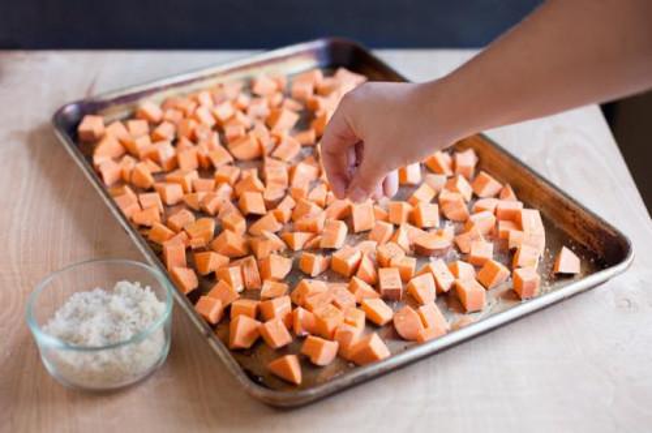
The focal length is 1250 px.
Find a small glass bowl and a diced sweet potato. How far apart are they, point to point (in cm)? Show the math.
Small glass bowl: pixel (99, 356), depth ≈ 92.2 cm
Diced sweet potato: pixel (432, 322), depth ≈ 100.4 cm
Offset across the image ≈ 25.4 cm
Depth offset = 100.4 - 92.2 = 8.2 cm
Distance = √(offset across the image² + depth offset²) = √(25.4² + 8.2²) = 26.7 cm
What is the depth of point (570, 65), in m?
0.852
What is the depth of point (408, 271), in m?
1.067
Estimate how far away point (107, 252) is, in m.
1.092
